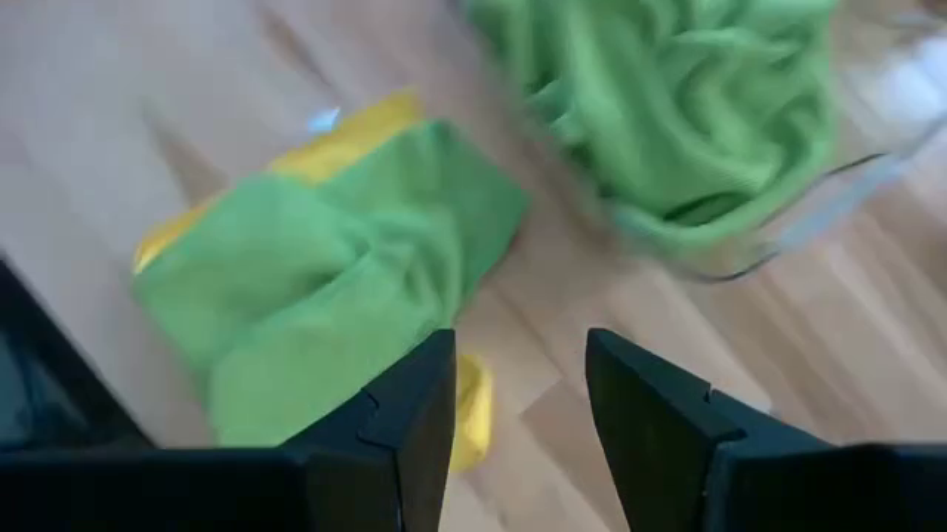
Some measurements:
- How far do the arm's fingertips sit from the green towel at column 318, row 274? Tell me briefly.
- roughly 18.6 centimetres
